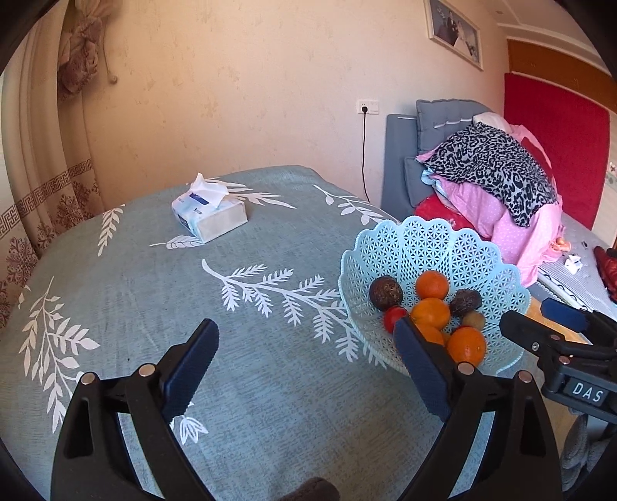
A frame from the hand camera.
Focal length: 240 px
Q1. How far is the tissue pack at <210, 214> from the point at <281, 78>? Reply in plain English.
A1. roughly 102.5 cm

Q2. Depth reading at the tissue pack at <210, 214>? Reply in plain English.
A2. About 34.2 cm from the camera.

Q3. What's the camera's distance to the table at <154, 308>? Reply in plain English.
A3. 24.6 cm from the camera.

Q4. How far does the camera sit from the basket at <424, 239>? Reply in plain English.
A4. Maybe 28.2 cm.

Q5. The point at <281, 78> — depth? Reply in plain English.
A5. Around 95.1 cm.

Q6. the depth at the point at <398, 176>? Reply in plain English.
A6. I'd estimate 144.1 cm.

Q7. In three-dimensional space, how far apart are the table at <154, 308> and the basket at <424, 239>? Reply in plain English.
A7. Roughly 35.4 cm in a straight line.

